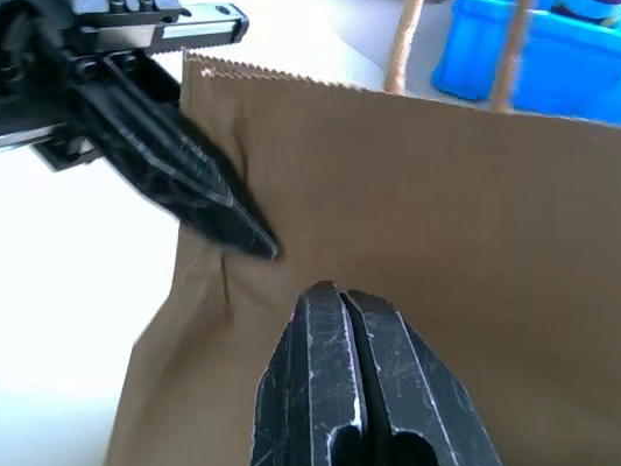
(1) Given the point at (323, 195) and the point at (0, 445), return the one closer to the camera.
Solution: The point at (323, 195)
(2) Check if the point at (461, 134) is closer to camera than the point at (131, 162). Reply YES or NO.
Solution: YES
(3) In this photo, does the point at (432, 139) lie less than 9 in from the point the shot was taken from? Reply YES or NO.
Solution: YES
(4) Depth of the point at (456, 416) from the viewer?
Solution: Around 2.4 in
